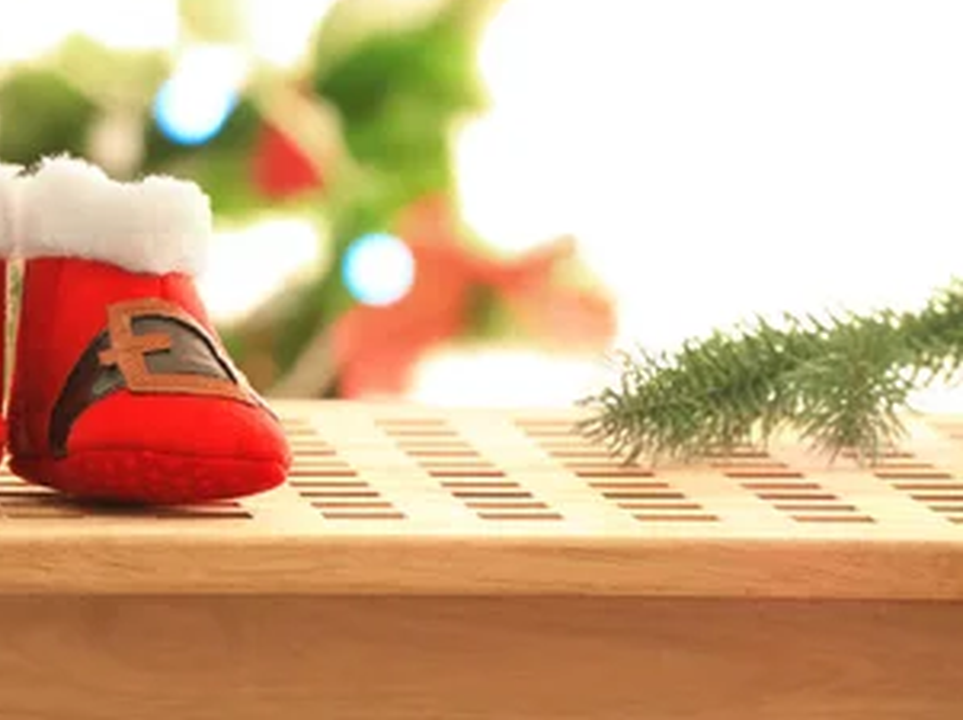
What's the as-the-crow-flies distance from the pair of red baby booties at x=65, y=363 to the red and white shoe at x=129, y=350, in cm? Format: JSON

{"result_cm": 2.2}

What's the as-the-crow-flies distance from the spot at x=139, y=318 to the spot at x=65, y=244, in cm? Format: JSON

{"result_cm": 3.2}

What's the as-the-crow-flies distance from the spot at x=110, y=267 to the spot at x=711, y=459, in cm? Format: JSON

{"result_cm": 19.2}

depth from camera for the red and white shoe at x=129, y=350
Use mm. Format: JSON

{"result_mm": 1124}

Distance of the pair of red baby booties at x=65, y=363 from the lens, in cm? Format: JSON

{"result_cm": 113.9}

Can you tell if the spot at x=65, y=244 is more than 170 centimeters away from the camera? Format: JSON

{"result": false}

